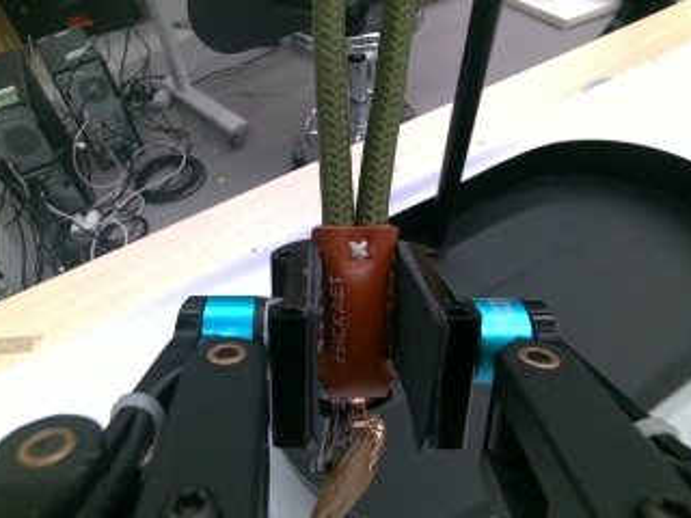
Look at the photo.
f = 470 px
Prompt: Next: depth of the spot at <195, 288> minus depth of the spot at <286, 437>.
Response: Approximately 22.1 cm.

Prompt: How far back from the lens is the spot at <515, 44>?
Response: Somewhere near 188.2 cm.

Prompt: Estimate the distance that separates the spot at <266, 80> and the metal clasp at <329, 445>.
Response: 193.2 cm or so.

Prompt: If I'm looking through this camera, how far away is the metal clasp at <329, 445>?
Response: 10.4 cm, roughly.

Prompt: Is the spot at <327, 462> at a shallower depth than the spot at <603, 367>? (yes/no)
Response: Yes.

Prompt: Work out how far the spot at <266, 80> is from the camera's viewpoint.
Response: 185.5 cm or so.

